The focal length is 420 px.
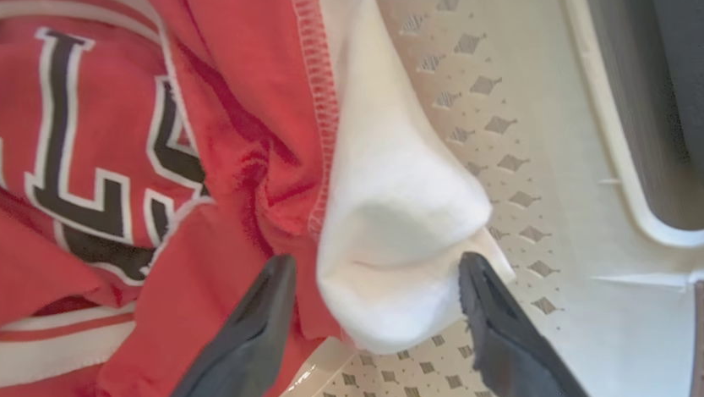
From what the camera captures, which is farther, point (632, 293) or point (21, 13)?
point (21, 13)

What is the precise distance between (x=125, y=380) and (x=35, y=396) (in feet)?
0.099

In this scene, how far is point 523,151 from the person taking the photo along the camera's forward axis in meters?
0.123

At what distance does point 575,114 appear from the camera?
109 millimetres

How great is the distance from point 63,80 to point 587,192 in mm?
168

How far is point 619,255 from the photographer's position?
0.112 metres

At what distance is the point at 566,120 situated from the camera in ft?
0.364

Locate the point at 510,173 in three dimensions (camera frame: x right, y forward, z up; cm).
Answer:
(5.0, 12.9, 0.8)

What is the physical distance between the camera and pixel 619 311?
0.382ft

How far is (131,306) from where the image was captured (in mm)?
177

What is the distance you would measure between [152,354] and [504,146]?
0.162 meters

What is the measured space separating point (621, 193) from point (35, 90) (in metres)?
0.183

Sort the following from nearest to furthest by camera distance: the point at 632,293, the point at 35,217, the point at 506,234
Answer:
the point at 632,293 → the point at 506,234 → the point at 35,217

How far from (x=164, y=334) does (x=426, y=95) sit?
0.141 meters

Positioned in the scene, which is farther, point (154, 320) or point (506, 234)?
point (154, 320)

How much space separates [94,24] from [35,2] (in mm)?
17

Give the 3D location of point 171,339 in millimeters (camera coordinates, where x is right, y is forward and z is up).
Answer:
(-74, 175, -58)

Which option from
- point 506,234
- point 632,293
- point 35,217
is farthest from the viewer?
point 35,217

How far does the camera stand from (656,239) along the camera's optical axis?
0.106m

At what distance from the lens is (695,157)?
12.20 inches

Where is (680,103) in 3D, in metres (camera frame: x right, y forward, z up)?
(0.256, 0.300, 0.075)

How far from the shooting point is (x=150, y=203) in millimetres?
158

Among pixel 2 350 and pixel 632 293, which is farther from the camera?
pixel 2 350
